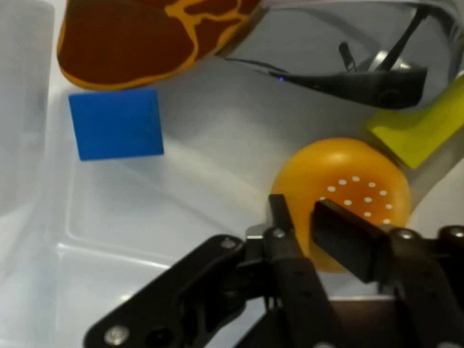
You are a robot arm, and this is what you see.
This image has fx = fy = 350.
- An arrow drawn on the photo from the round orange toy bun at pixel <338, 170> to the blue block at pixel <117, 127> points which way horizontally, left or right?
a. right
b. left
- b.
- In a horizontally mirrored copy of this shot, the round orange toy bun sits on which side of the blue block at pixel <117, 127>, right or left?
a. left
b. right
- a.
